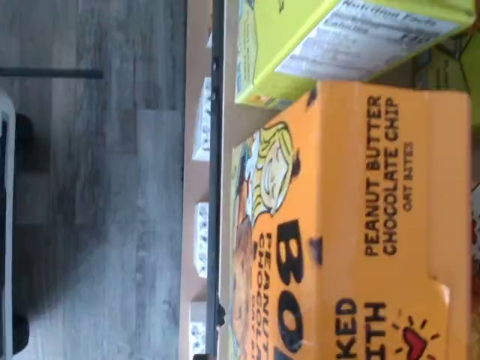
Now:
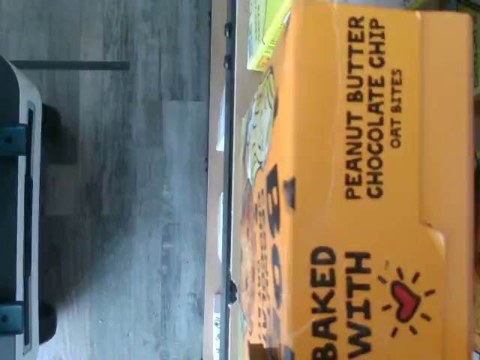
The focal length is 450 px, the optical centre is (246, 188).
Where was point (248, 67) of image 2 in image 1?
[236, 101]
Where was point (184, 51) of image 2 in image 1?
[159, 60]
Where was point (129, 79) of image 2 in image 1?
[103, 87]
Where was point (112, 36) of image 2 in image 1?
[86, 44]
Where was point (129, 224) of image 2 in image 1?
[103, 233]
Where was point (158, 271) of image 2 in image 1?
[133, 280]
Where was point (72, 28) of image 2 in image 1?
[45, 35]
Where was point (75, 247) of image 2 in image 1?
[47, 257]
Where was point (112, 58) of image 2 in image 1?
[86, 66]
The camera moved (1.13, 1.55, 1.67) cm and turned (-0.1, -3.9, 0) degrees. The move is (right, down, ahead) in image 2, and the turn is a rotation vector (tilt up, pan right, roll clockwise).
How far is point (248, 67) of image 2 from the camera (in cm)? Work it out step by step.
Match in image 1: (236, 101)
Lens distortion: small
Corrected for the turn = (236, 101) rotated by (0.1, 3.9, 0) degrees = (267, 100)
Shift in y = 100 - 67 = 33 px
Pixels from centre = 100 - 188 = -88 px
Depth = (focal length * move down - pixels from centre * move ahead) / shift = (450 * 1.55 - (-88) * 1.67) / 33 = (697.5 - (-146.96)) / 33 = 844.46 / 33 = 25.6 cm
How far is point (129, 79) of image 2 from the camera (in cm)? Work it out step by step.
Match in image 1: (103, 87)
Lens distortion: small
Corrected for the turn = (103, 87) rotated by (0.1, 3.9, 0) degrees = (136, 88)
Shift in y = 88 - 79 = 9 px, too small to triangulate
Estimated depth ≈ 97.0 cm
